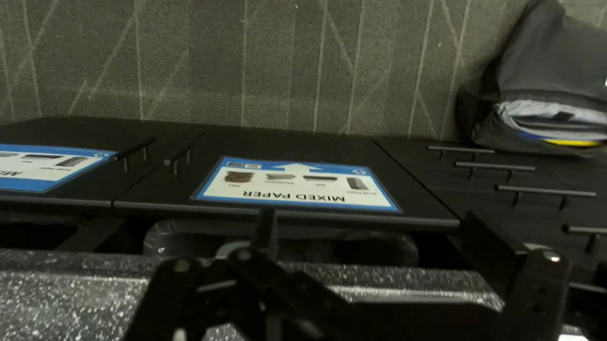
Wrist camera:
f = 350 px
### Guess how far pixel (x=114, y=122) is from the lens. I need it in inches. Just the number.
38.2

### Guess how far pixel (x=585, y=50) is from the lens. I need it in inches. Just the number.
38.9

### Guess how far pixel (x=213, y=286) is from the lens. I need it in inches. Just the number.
4.1

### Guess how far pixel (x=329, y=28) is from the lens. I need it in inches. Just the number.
40.5

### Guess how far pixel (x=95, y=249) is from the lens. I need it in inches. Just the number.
14.6

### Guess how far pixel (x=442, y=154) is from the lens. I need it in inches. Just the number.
32.4

